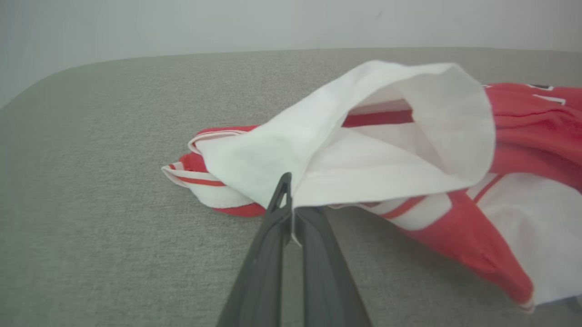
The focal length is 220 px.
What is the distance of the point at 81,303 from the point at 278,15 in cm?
49.1

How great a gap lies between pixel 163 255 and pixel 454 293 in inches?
6.82

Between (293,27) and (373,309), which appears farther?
(293,27)

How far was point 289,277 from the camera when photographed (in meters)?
0.131

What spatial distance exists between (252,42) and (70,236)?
1.462 feet

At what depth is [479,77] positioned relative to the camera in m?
0.257

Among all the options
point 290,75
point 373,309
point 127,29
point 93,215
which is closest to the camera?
point 373,309

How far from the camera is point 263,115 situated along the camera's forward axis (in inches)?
7.94

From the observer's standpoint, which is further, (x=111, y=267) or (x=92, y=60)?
(x=92, y=60)

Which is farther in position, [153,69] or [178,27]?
[178,27]

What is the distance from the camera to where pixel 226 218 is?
145 millimetres

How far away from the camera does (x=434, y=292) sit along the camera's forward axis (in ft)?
0.399

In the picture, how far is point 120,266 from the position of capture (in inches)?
5.03

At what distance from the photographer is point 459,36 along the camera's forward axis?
17.87 inches

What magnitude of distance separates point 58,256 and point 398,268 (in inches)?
8.32

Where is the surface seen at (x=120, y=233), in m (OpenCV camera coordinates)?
(-0.111, 0.039, 0.139)

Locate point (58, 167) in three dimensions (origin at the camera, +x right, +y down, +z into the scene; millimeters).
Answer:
(-192, -5, 171)

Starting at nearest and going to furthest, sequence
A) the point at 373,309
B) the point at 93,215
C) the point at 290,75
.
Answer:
the point at 373,309, the point at 93,215, the point at 290,75

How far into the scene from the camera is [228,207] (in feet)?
0.465

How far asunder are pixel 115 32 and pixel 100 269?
505 mm

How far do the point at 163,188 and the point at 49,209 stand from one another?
0.084 metres

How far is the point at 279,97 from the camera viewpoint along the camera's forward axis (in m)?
0.220

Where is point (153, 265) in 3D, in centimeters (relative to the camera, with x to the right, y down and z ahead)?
(-8.3, 5.5, 12.8)
